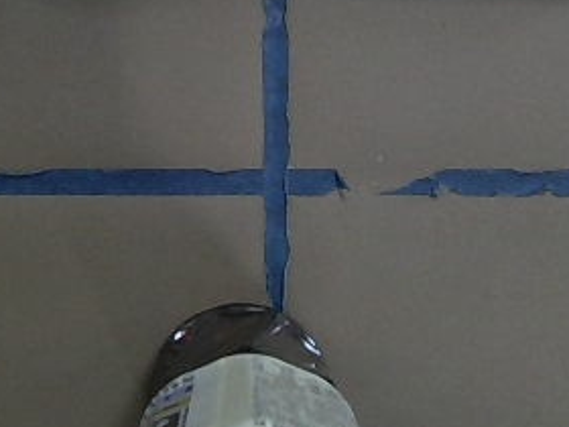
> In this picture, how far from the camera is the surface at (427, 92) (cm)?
35.6 cm.
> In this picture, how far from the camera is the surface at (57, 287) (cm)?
34.9 cm.
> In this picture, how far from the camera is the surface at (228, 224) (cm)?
35.3 cm.
